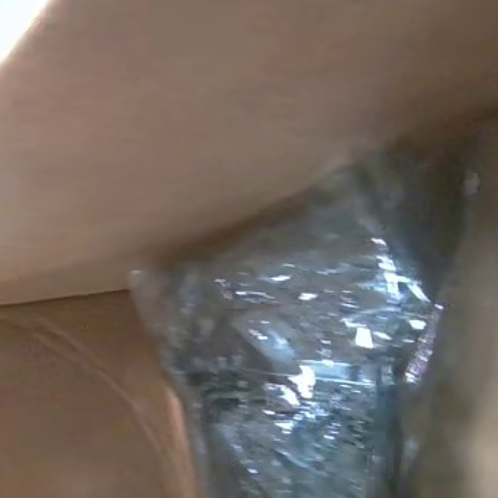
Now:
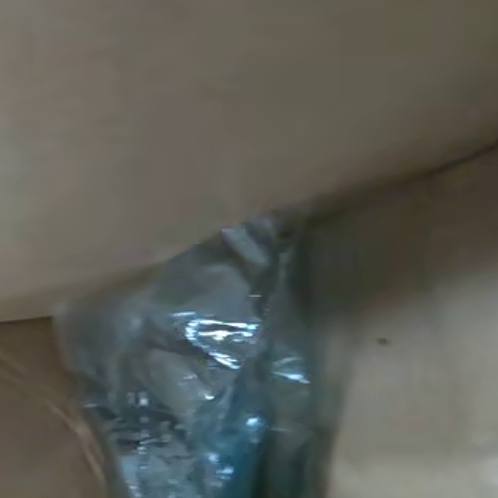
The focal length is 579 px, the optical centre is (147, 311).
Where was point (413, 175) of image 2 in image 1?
[482, 114]
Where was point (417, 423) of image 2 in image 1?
[494, 358]
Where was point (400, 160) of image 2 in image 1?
[477, 94]
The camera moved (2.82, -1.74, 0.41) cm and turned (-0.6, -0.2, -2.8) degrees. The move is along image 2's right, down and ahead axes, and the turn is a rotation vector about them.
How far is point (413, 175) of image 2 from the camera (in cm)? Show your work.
Same point in image 1: (482, 114)
Lens distortion: too large to triangulate
Depth ~ 17.4 cm
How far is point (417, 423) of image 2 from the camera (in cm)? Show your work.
Same point in image 1: (494, 358)
Lens distortion: small
Corrected for the turn = (494, 358) rotated by (0.6, 0.2, 2.8) degrees = (494, 369)
Shift in x = 494 - 417 = 77 px
Pixels from centre = 494 - 147 = 347 px
Depth = (focal length * move right - pixels from centre * move ahead) / shift = (579 * 2.82 - 347 * 0.41) / 77 = (1632.78 - 142.27) / 77 = 1490.51 / 77 = 19.4 cm
